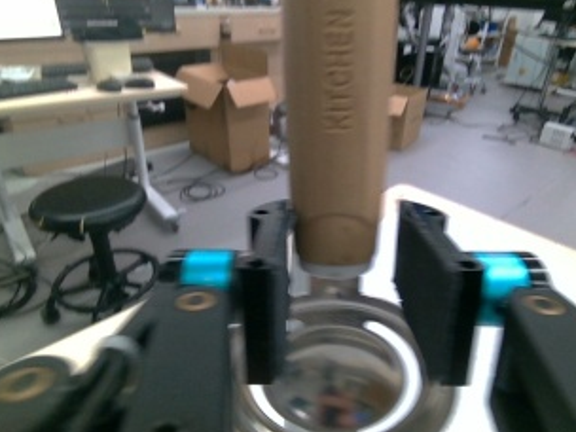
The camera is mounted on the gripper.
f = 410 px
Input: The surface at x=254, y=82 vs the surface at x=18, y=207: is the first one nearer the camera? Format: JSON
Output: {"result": false}
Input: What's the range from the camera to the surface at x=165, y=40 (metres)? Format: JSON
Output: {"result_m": 2.5}
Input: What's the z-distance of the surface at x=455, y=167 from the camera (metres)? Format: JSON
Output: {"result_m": 2.7}
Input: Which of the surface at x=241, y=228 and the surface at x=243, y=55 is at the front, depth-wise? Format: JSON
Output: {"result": "surface at x=241, y=228"}
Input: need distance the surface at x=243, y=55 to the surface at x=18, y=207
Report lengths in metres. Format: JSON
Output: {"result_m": 1.5}
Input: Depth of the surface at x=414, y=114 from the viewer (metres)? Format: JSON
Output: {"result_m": 2.9}
